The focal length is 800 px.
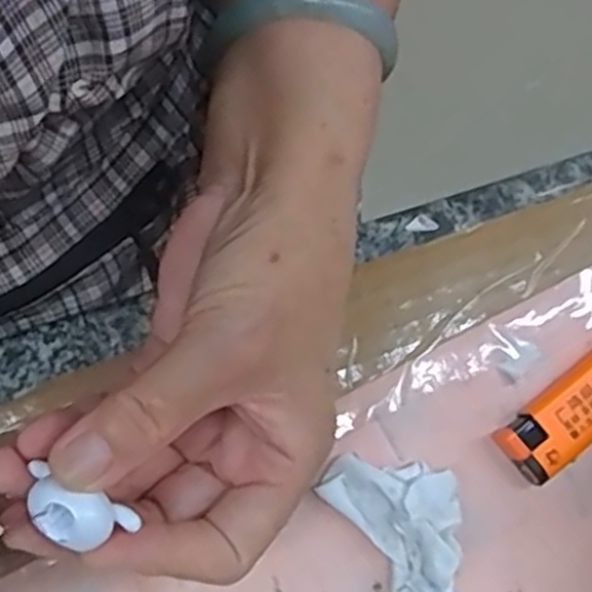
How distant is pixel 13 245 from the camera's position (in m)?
0.321

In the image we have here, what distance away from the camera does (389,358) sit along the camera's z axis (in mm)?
291

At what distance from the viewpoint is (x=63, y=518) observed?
207mm

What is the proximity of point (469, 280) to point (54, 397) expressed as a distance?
15.7 cm

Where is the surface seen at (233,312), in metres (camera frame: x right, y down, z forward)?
(-0.017, 0.004, 0.215)

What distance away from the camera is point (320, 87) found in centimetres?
25.4

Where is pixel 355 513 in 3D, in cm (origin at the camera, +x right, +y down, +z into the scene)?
(2.0, 7.4, 27.3)

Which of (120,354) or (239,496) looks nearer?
(239,496)

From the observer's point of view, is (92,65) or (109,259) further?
(109,259)

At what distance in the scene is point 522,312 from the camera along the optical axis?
29.9cm

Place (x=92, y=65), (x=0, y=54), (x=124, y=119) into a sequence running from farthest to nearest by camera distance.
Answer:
(x=124, y=119)
(x=92, y=65)
(x=0, y=54)

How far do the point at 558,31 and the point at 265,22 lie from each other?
46.25 inches

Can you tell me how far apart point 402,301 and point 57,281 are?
146 mm

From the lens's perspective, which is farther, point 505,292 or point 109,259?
point 109,259

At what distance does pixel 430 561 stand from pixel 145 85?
0.703 feet

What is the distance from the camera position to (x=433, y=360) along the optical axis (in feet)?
0.965

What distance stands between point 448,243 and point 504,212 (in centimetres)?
2.5

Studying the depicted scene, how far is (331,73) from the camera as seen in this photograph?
0.259 meters

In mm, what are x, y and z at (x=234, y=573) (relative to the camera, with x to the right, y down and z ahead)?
(-18, 79, 228)

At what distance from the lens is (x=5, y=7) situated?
0.656 feet

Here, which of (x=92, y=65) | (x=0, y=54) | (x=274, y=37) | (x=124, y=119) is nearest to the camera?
(x=0, y=54)

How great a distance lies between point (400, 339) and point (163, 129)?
0.451 ft

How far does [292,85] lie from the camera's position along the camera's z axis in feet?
0.835
